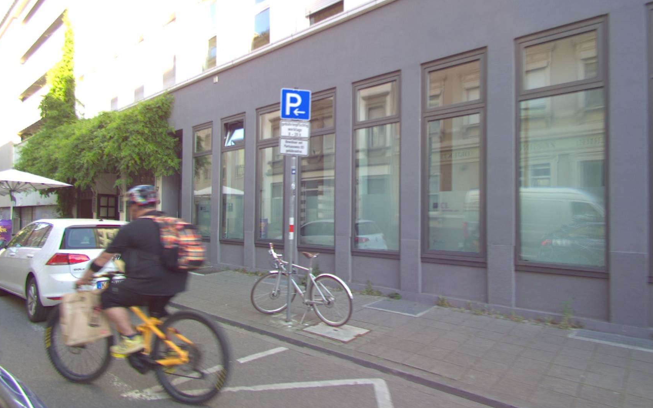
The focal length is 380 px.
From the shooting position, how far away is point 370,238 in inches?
293

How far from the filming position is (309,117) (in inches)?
211

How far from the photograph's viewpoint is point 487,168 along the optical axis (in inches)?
246

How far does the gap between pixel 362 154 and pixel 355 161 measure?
32 cm

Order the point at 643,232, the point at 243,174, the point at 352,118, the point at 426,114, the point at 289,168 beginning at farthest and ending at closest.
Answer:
1. the point at 243,174
2. the point at 289,168
3. the point at 352,118
4. the point at 426,114
5. the point at 643,232

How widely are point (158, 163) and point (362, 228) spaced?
24.3 ft

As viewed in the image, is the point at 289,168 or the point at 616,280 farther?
the point at 289,168

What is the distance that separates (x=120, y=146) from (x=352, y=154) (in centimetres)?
792

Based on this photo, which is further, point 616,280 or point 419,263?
point 419,263

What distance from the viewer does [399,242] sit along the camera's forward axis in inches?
269

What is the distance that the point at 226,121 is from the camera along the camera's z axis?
9864 mm

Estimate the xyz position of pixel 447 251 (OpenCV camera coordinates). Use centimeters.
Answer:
(192, 73, 609)

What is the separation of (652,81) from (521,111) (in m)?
1.39

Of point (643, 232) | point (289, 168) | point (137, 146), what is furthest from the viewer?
point (137, 146)

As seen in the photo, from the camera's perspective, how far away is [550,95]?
522 cm

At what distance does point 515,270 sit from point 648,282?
1.40m

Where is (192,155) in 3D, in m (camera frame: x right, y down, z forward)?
(-3.82, -1.35, 11.00)

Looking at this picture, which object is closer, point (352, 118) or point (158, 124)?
point (352, 118)

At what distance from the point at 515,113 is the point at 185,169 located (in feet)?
29.3

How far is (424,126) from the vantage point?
6284mm

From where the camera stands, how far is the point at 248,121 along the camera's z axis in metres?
9.31

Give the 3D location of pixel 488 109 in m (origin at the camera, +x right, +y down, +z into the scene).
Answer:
(2.38, -1.35, 5.63)

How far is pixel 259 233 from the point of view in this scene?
9.01 meters
